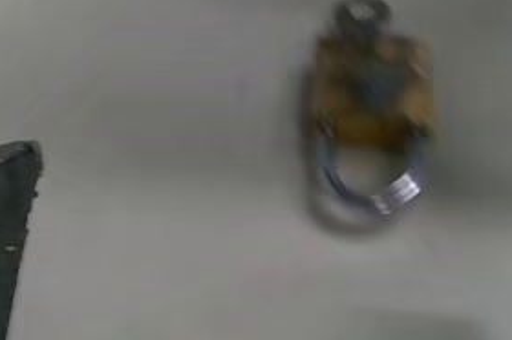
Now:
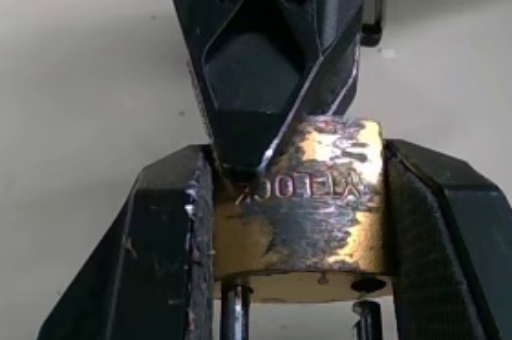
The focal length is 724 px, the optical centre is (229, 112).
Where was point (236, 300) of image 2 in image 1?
on the gripper
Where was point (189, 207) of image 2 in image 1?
on the gripper
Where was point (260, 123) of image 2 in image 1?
moved
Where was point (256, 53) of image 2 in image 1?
moved
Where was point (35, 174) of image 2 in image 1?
out of view
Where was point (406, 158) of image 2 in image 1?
on the gripper
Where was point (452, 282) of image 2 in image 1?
on the gripper
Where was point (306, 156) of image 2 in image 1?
moved
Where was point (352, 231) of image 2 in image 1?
moved
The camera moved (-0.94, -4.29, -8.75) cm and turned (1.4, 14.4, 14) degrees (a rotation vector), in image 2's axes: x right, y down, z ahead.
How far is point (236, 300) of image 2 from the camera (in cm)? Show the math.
In image 1: it moves with the camera, so can't triangulate
Depth ≈ 9.2 cm
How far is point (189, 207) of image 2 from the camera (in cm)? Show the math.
In image 1: it moves with the camera, so can't triangulate
Depth ≈ 7.6 cm
